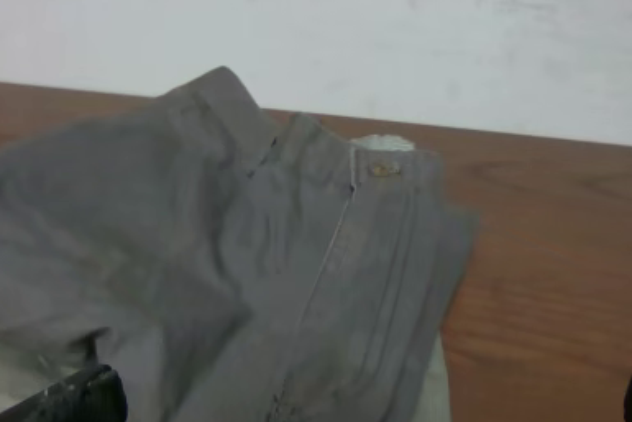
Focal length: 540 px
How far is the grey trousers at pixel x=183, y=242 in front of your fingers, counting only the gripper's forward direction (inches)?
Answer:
8.0
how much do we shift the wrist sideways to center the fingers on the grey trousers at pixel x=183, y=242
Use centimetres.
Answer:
left 11.6
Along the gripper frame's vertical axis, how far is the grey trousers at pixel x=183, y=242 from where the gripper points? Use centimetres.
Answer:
down 8.8
